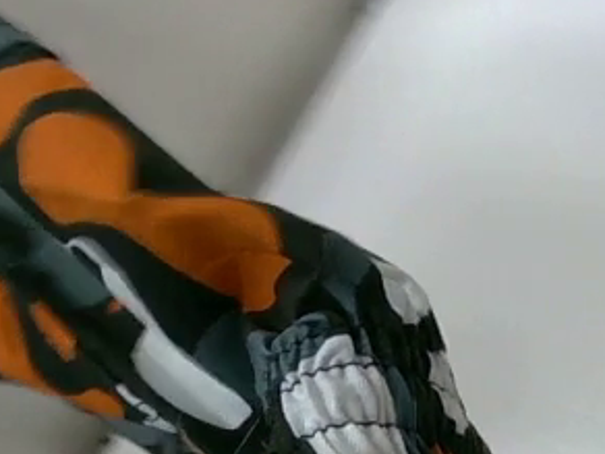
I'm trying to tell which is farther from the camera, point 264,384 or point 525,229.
Point 525,229
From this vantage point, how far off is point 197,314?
About 13.6 centimeters
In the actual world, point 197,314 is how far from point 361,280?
About 2.8 centimeters
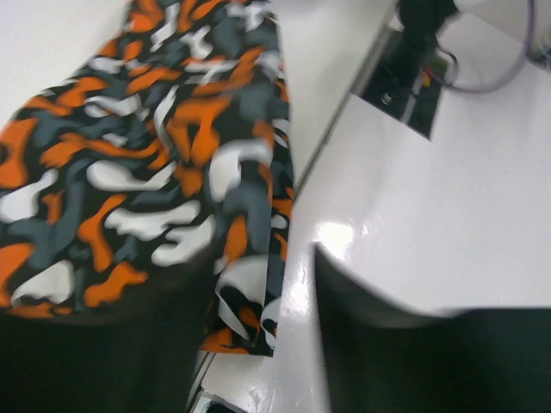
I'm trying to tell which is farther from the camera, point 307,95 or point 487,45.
Point 487,45
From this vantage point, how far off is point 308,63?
About 47.9 centimeters
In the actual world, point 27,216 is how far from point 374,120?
About 40.6 centimeters
